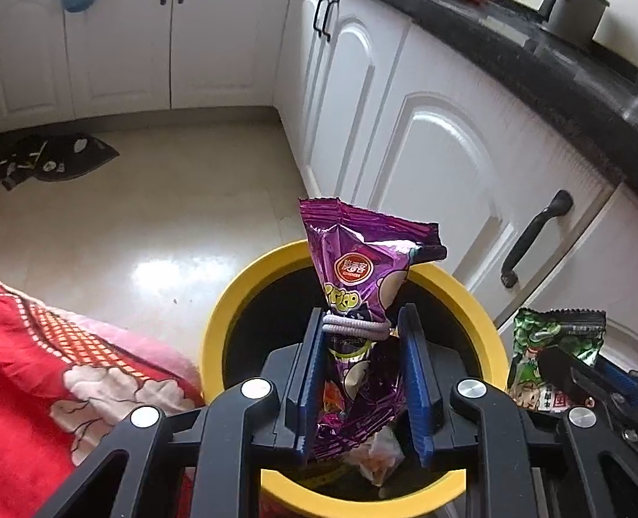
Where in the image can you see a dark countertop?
[628, 94]

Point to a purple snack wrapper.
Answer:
(365, 266)

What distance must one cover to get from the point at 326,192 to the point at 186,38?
80.1 cm

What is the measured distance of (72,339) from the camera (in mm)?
199

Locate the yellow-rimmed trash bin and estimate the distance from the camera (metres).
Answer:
[234, 302], 0.308 metres

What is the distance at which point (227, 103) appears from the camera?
132.2 centimetres

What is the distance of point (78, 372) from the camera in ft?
0.586

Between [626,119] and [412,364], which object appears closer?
[412,364]

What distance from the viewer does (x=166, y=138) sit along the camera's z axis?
1298 mm

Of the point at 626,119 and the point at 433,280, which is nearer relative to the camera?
the point at 626,119

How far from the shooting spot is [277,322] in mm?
382

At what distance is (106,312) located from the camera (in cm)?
81.5

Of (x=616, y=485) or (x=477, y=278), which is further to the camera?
(x=477, y=278)

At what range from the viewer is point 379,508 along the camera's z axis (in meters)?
0.212

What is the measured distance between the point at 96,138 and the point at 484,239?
56.88 inches

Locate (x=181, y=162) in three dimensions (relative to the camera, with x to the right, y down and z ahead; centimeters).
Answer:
(-50.2, -33.8, 122.5)

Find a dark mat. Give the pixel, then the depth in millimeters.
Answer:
(56, 155), 1105 millimeters

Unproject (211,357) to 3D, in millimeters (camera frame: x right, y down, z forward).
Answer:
(-85, 77, 270)

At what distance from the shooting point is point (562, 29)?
21.36 inches

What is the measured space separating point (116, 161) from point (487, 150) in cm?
126.6

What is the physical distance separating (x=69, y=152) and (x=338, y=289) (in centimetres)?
147.0

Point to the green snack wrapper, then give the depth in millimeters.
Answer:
(533, 334), 165 millimeters
